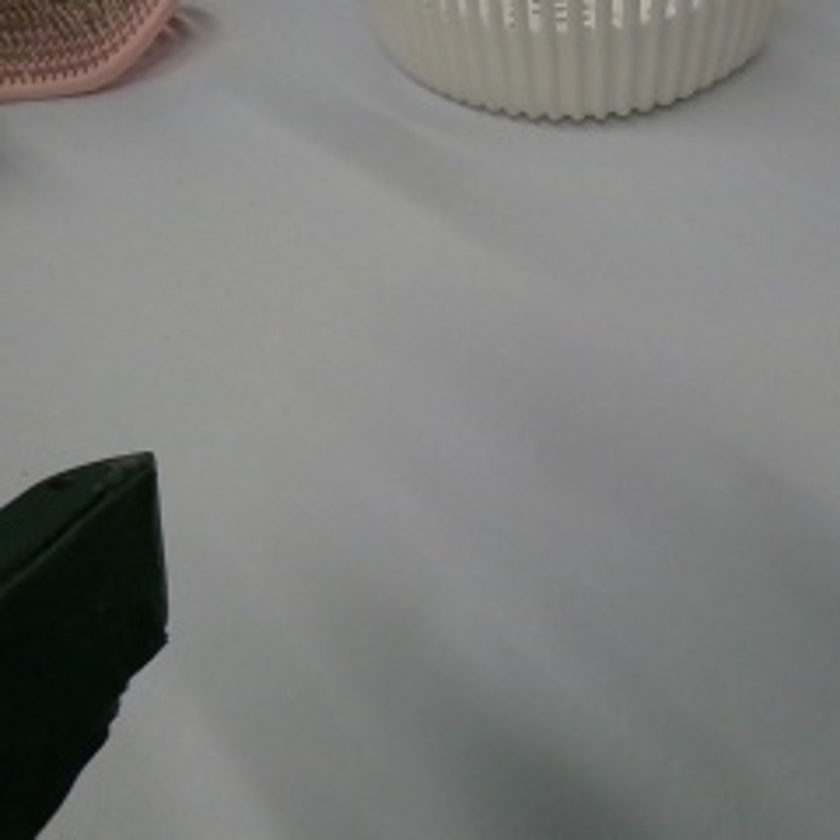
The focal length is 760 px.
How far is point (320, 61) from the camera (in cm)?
28.9
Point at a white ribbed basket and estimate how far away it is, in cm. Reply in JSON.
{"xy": [558, 61], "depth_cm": 22.5}
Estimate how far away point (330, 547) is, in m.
0.164
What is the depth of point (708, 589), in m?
0.147
